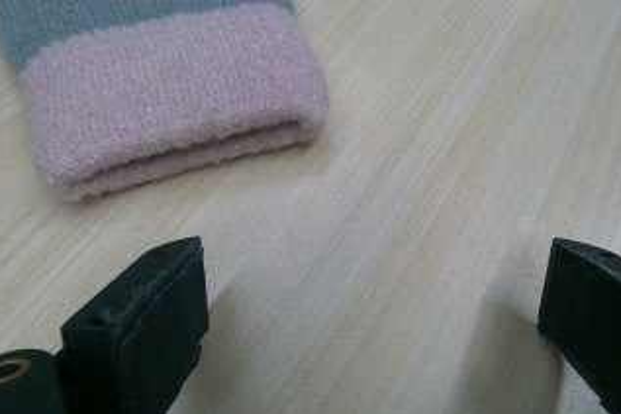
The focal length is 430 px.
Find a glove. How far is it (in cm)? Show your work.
Position in the image: (173, 85)
Edges: (28, 101), (300, 31)
Apparent span = √((300 - 28)² + (101 - 31)²) = 281 px
True span ≈ 7.9 cm
Distance from the camera = focal length × true span / apparent span = 430 × 7.9 / 281 = 12.1 cm
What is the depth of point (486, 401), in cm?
9.6
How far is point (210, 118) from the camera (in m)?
0.110
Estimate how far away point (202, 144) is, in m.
0.116
